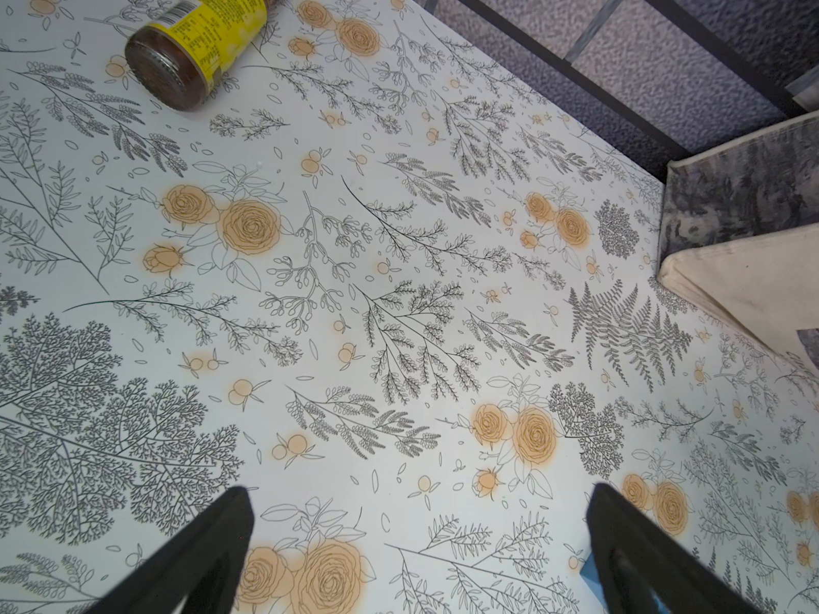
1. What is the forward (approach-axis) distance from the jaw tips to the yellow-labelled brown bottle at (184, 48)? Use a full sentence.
In the pointing direction, the distance still to close between the jaws and the yellow-labelled brown bottle at (184, 48) is 0.20 m.
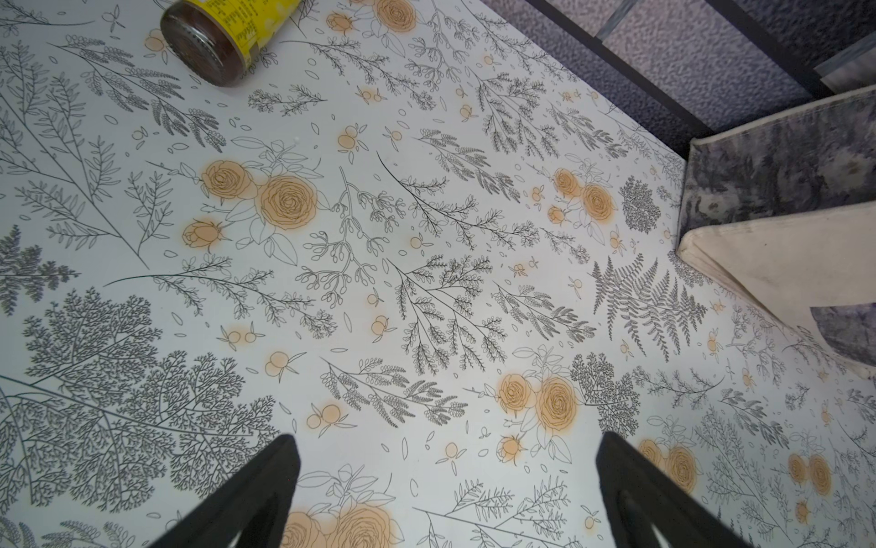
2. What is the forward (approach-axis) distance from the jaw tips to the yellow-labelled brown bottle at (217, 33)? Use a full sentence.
In the pointing direction, the distance still to close between the jaws and the yellow-labelled brown bottle at (217, 33) is 0.17 m.
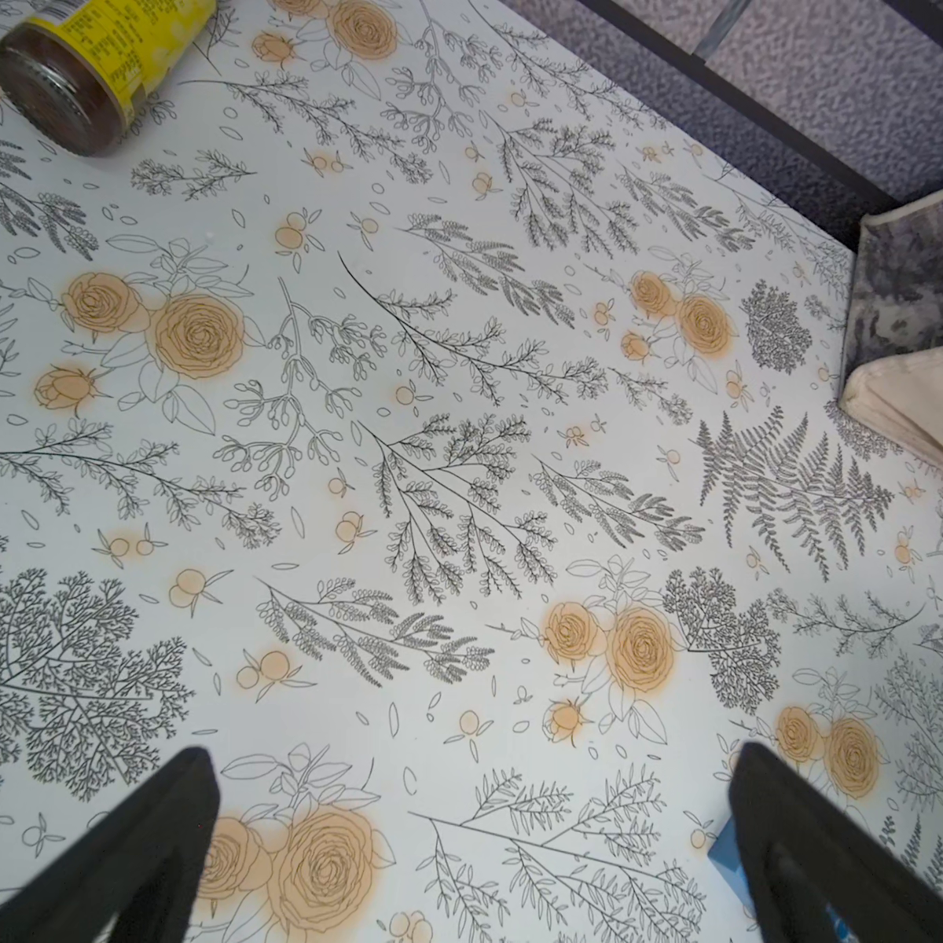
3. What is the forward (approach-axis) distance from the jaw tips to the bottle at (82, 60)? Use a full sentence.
In the pointing direction, the distance still to close between the jaws and the bottle at (82, 60) is 0.19 m.
